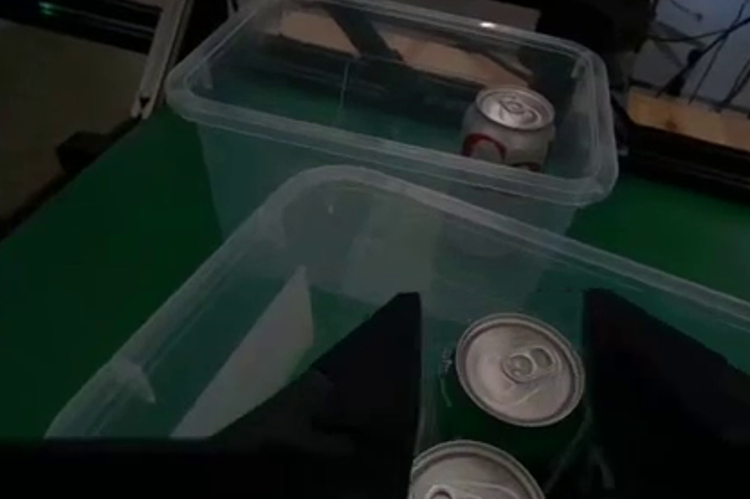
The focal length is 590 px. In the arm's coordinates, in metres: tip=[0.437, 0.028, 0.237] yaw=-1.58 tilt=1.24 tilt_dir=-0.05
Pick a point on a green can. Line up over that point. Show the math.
Green can: pixel (512, 368)
Spot straight below the gripper: below the image
Error right in the image ≈ 0.038 m
Error up in the image ≈ 0.075 m
Image right, in the arm's axes = (cos(yaw), sin(yaw)) = (cos(-1.58), sin(-1.58)) = (-0.009, -1.000)
Image up, in the arm's axes = (-sin(yaw), cos(yaw)) = (1.000, -0.009)
Move = error right × image right + error up × image up = 0.038 × (-0.009, -1.000) + 0.075 × (1.000, -0.009) = (0.075, -0.039) m
New position = tip + move = (0.437, 0.028) + (0.075, -0.039) = (0.512, -0.011) m
Length of the move = √(0.075² + (-0.039)²) = 0.085 m
Lined up to begin with (within 0.02 m)? 0.085 ≥ 0.02, so no
